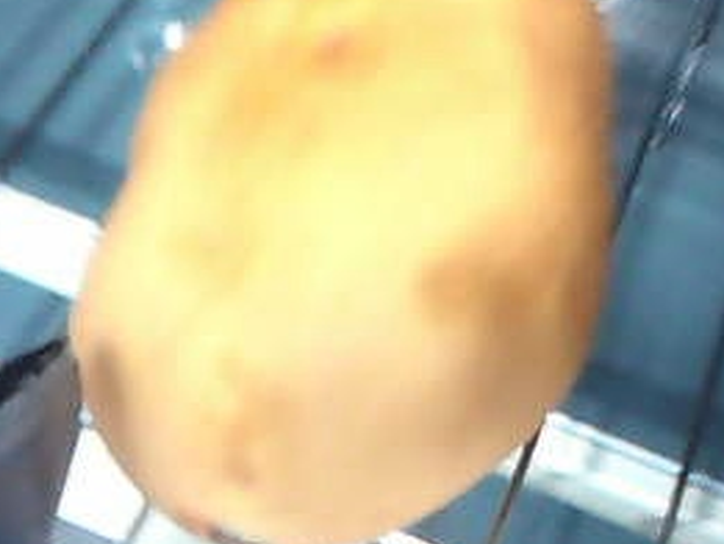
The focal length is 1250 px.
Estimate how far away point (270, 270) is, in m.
0.13
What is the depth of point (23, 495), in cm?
10.0
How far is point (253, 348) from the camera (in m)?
0.12
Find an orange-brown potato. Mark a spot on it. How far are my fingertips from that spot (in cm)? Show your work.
Where the fingertips would meet: at (531, 373), depth: about 13.4 cm
Orange-brown potato: at (339, 301), depth: about 12.8 cm
Forward = object depth - fingertip depth = 12.8 - 13.4 = -0.6 cm
Right of the fingertips: about -2.0 cm
Down from the fingertips: about -0.9 cm
Distance = sqrt(forward^2 + right^2 + down^2) = sqrt((-0.6)^2 + (-2.0)^2 + (-0.9)^2) = 2.3 cm
